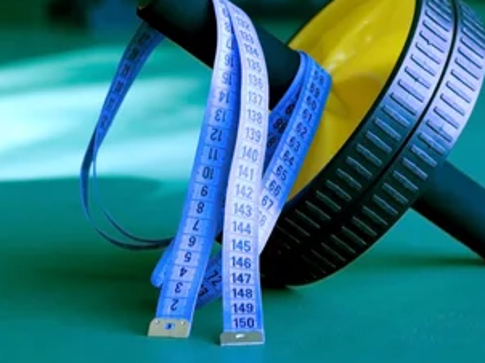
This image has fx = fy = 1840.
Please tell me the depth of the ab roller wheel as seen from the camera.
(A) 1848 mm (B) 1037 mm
(B)
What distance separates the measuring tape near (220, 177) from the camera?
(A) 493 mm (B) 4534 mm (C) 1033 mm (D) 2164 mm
(C)
